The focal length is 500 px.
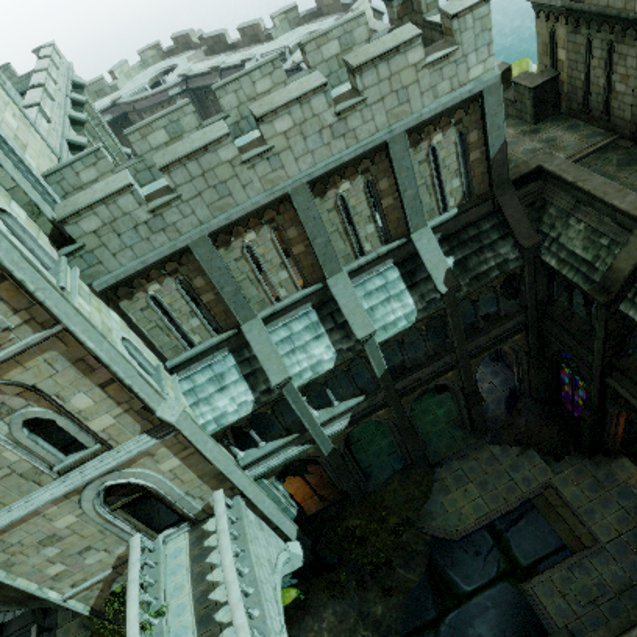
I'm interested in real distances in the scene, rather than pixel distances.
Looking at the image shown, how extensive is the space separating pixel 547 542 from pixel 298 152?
17237 mm

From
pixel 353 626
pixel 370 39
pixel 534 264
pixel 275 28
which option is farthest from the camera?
pixel 275 28

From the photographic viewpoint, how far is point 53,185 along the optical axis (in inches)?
621

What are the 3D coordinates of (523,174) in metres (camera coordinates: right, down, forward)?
(7.06, -4.89, 17.22)

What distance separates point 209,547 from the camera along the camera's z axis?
16.6 m

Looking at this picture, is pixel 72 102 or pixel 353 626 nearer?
pixel 353 626

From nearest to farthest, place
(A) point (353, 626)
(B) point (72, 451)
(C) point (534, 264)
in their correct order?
(B) point (72, 451)
(C) point (534, 264)
(A) point (353, 626)

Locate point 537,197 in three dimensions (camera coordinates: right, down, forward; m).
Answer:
(7.72, -4.19, 17.54)

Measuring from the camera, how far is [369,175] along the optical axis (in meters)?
15.4

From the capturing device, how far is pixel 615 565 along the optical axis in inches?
679

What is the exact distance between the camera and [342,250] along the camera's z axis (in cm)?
1657

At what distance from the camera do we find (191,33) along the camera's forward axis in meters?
47.9

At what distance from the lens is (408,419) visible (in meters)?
20.7

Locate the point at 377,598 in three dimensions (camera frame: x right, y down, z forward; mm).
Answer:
(2408, 11503, 19504)

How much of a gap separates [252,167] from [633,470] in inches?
735

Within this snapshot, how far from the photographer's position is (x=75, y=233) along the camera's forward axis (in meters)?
13.3

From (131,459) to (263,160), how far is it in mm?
9437

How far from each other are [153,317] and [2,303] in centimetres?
468

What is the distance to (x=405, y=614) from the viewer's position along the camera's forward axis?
18.9 meters

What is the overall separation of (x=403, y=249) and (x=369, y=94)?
524cm

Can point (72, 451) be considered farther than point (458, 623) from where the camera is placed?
No

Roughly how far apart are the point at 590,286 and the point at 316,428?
10627mm

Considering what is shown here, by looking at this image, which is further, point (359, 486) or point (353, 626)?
point (359, 486)
